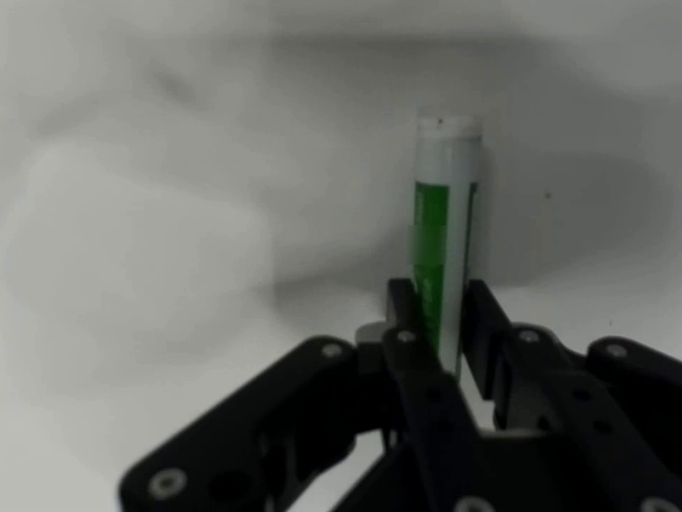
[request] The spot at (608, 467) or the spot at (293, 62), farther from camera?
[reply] the spot at (293, 62)
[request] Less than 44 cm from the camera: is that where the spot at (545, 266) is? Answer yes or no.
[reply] yes
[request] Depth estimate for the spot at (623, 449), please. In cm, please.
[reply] approx. 8.2 cm
